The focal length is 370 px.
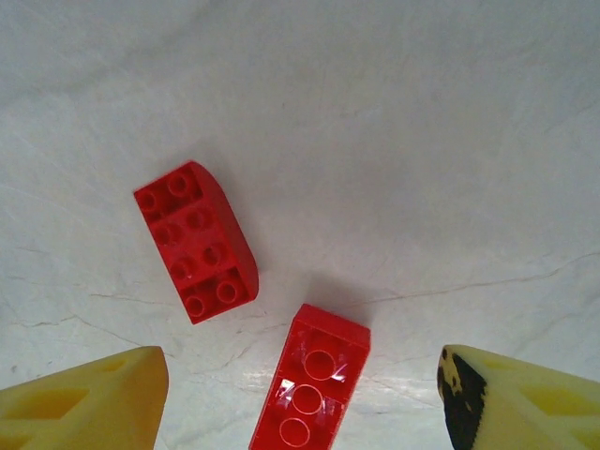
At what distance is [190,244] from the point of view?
0.509 ft

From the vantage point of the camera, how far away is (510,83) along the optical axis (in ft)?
0.462

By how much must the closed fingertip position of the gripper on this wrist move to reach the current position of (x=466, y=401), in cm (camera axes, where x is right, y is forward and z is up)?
(3.5, -1.4, -0.3)

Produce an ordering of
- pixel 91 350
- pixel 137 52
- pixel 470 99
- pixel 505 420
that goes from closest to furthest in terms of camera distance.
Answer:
pixel 505 420
pixel 470 99
pixel 137 52
pixel 91 350

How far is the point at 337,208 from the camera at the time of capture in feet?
0.524

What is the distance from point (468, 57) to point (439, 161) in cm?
4.1

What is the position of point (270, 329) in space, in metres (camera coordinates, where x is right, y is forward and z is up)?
(-0.012, 0.172, -0.048)

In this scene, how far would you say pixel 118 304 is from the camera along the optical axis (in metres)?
0.188

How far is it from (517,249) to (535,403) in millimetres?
92

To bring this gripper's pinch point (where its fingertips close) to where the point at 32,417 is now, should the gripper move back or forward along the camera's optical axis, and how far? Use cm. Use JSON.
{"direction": "back", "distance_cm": 2.7}

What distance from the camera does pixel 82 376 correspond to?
7.4cm

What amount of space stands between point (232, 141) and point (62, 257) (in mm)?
112

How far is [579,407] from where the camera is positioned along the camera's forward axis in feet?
0.217

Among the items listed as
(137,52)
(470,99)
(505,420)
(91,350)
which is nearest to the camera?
(505,420)

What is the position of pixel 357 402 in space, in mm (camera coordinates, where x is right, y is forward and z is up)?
(28, 167, -80)

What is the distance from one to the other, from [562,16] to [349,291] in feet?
0.435

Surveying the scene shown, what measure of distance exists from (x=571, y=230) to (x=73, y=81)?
0.762 feet

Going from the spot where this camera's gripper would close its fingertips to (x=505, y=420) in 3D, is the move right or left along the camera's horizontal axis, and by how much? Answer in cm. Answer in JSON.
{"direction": "right", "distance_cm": 3.6}

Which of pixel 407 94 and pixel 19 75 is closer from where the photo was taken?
pixel 407 94

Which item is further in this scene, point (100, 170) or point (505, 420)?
point (100, 170)

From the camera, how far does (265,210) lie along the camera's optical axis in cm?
16.6

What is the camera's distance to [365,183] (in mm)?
156

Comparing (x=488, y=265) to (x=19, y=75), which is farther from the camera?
(x=19, y=75)

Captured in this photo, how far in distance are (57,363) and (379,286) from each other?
0.585ft

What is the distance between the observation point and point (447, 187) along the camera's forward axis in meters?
0.149

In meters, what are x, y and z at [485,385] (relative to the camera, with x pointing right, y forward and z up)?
(0.037, 0.071, -0.031)

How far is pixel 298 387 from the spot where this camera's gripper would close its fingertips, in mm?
63
